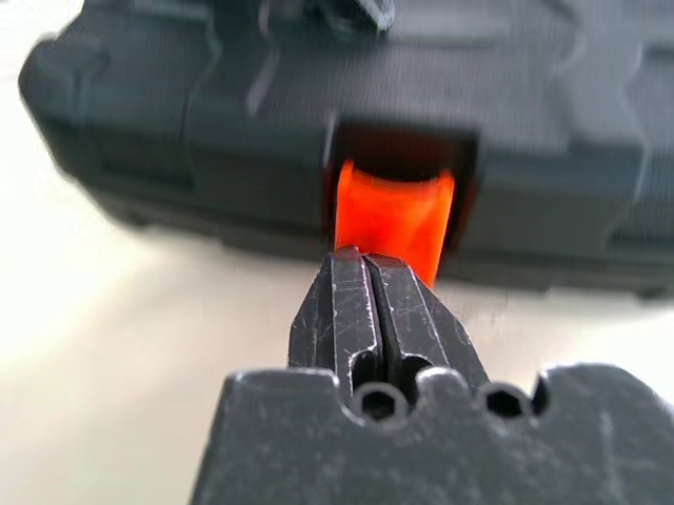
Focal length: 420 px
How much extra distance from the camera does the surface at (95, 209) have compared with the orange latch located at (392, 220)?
~6.6 centimetres.

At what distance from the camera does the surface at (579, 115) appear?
~10.5 centimetres.

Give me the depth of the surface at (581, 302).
~14.3 centimetres.

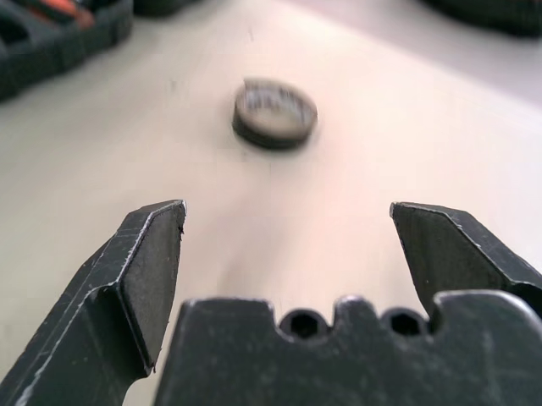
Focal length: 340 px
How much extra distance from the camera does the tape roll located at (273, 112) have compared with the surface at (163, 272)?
~12.7 centimetres.

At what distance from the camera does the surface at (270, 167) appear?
~19.6 centimetres.

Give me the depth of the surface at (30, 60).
~17.6 centimetres.

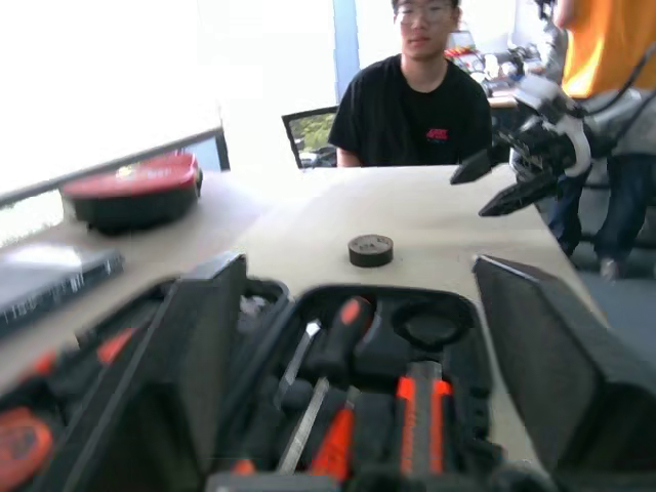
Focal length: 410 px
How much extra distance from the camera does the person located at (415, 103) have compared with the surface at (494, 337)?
~96.4 centimetres.

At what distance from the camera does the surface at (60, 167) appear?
~89.2 centimetres.

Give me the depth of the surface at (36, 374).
~26.4 centimetres.

